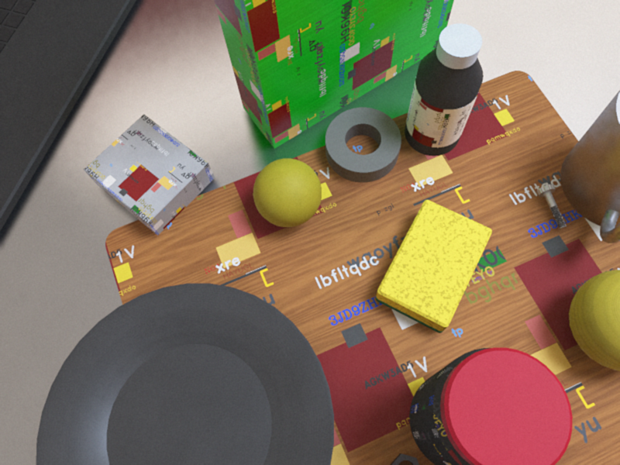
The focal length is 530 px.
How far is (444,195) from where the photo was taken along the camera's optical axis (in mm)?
461

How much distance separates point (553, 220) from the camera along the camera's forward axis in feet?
1.47

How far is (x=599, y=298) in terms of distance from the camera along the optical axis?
1.198 ft

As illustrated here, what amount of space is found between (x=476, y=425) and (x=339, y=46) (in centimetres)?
29.6

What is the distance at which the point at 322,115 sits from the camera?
1.612ft

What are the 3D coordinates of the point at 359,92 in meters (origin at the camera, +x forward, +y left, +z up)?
(0.499, -0.047, 0.132)

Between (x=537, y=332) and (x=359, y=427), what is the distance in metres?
0.16

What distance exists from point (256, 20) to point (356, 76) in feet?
0.49

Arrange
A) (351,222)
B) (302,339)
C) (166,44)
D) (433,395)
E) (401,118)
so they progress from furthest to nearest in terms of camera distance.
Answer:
(166,44)
(401,118)
(351,222)
(302,339)
(433,395)

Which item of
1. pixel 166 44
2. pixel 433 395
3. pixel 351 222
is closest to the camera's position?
pixel 433 395

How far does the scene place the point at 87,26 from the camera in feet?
1.77

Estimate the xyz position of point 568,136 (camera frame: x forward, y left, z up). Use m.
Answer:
(0.478, -0.234, 0.087)

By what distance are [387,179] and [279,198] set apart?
11.2 centimetres

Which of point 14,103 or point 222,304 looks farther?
point 14,103

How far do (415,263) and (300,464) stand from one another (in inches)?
6.73

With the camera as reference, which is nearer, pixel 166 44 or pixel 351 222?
pixel 351 222

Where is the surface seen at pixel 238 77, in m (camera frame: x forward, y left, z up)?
(0.454, 0.062, 0.133)

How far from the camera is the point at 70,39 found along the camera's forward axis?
533 mm

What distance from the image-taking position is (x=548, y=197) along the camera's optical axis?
0.45m

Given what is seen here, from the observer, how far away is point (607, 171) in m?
0.39

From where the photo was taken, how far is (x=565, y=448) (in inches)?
10.52

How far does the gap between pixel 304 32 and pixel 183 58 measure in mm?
197
